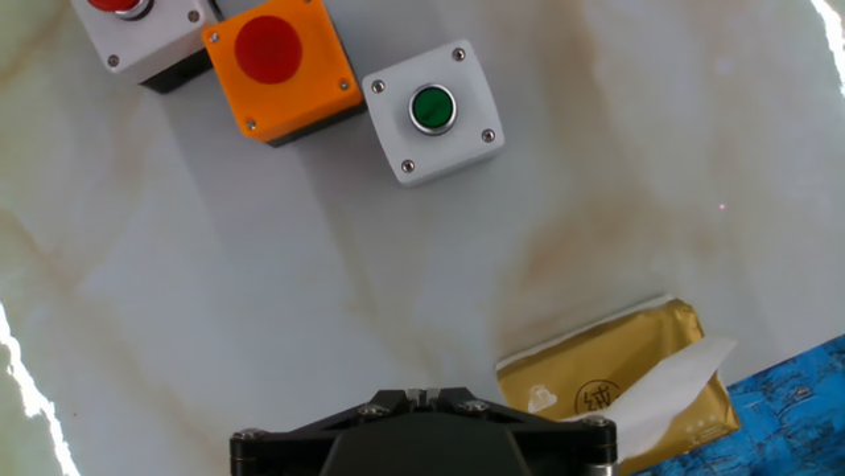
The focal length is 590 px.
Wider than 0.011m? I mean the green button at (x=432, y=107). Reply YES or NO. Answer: YES
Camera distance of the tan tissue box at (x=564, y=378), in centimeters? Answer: ~39.9cm
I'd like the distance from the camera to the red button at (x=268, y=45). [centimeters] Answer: ~35.7cm
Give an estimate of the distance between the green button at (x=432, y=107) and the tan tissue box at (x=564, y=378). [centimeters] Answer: ~19.7cm
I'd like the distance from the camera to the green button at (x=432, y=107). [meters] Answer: ~0.355m
